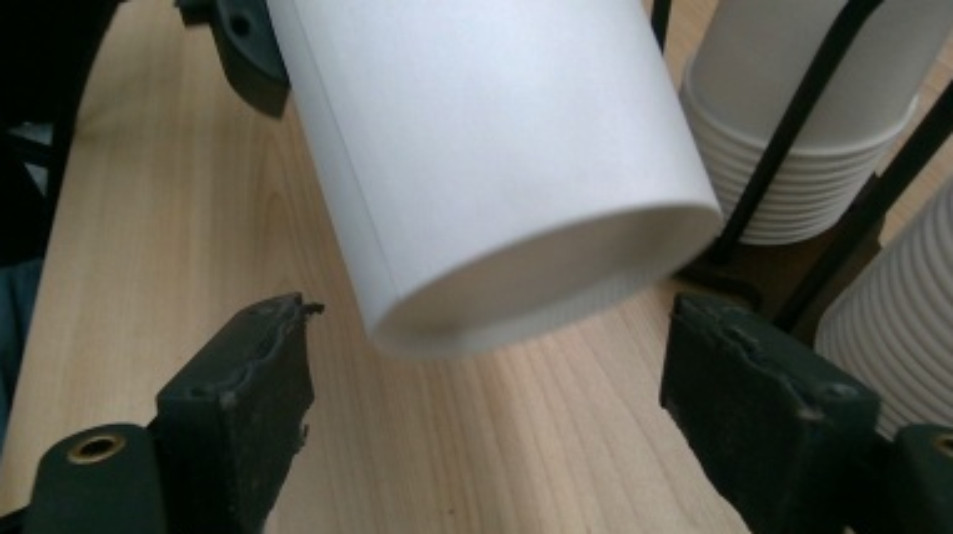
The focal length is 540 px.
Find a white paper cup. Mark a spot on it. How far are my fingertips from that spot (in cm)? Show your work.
Where the fingertips would meet: at (485, 330), depth: about 11.2 cm
White paper cup: at (515, 180), depth: about 7.2 cm
Forward = object depth - fingertip depth = 7.2 - 11.2 = -4.0 cm
Right of the fingertips: about 0.1 cm
Down from the fingertips: about -2.2 cm
Total distance = sqrt(forward^2 + right^2 + down^2) = sqrt((-4.0)^2 + 0.1^2 + (-2.2)^2) = 4.6 cm
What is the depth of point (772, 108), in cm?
17.4
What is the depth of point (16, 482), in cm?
21.8
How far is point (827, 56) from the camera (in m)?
0.139
